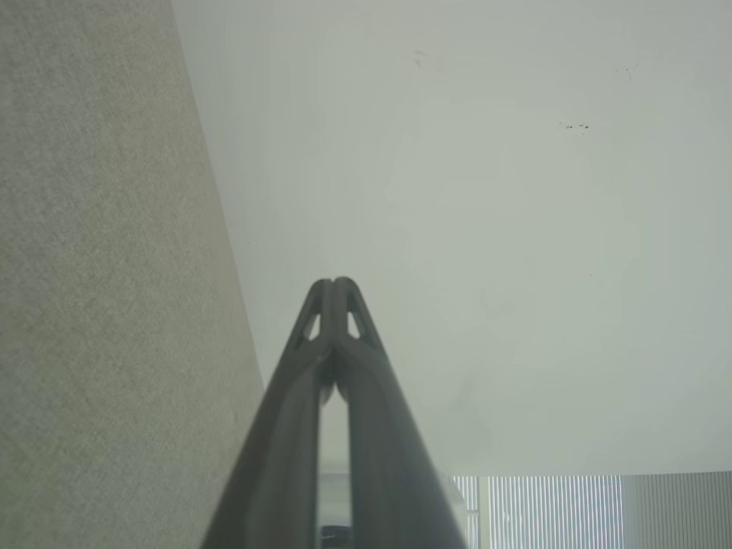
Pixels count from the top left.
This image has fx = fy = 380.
The z-distance from the camera to the point at (219, 342) is 34.5 cm.
Measured from the camera, the closer of the point at (394, 38) and the point at (20, 496) is the point at (20, 496).
Between the point at (126, 281) and the point at (40, 135), the one closer to the camera is the point at (40, 135).
In camera coordinates, the point at (36, 361) has a depth of 15.1 cm.
The 3D distance between the point at (394, 38) and the point at (219, 342) comes to 42.9 cm.
The point at (56, 42) appears at a camera distance of 15.4 cm.
